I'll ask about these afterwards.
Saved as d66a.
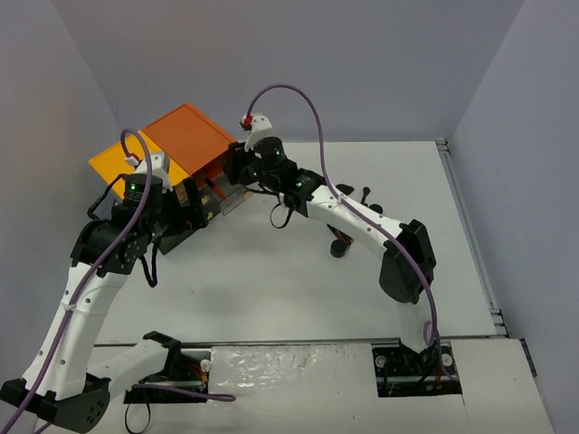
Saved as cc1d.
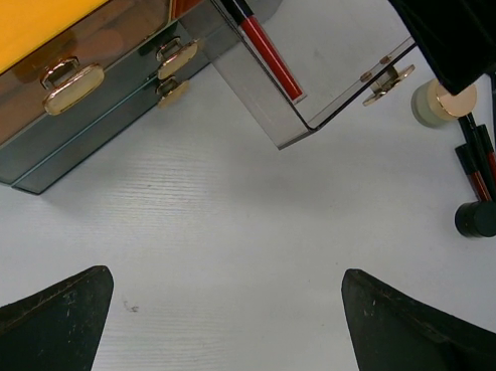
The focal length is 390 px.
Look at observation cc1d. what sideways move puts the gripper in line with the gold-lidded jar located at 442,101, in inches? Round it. right: 9 inches
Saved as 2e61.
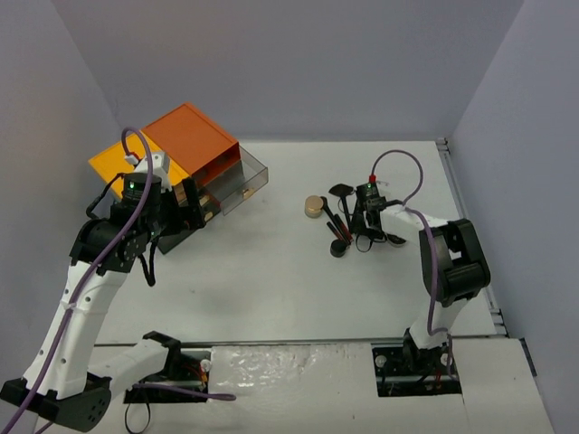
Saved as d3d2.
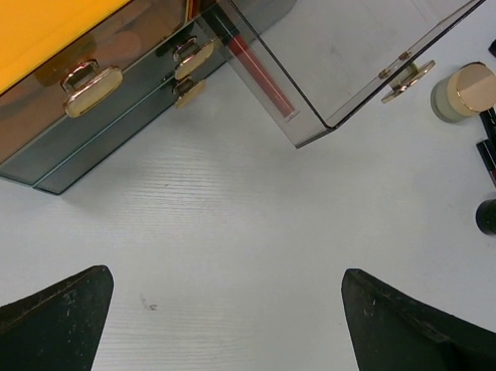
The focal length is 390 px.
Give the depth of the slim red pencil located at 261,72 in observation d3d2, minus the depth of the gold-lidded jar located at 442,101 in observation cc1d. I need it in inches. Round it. -7 inches
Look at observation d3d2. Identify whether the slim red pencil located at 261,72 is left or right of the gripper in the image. right
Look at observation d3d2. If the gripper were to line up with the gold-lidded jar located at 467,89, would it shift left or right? right
